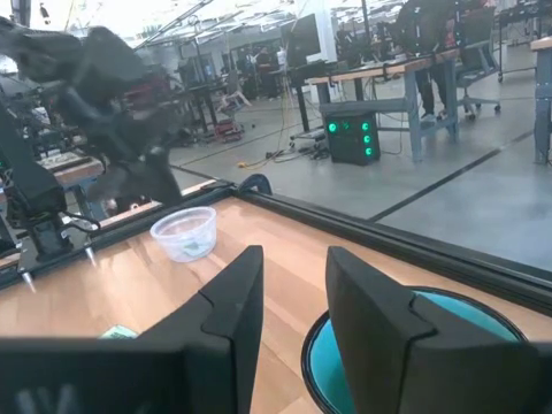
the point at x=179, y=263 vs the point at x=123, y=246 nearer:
The point at x=179, y=263.
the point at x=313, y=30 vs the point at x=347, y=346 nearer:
The point at x=347, y=346.
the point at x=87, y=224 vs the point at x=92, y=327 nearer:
The point at x=92, y=327.
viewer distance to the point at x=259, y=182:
0.826 m.
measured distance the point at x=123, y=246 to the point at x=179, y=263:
0.194 m.
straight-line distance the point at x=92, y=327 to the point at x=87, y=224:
0.330 m.
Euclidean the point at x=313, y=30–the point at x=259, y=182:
3.110 m.
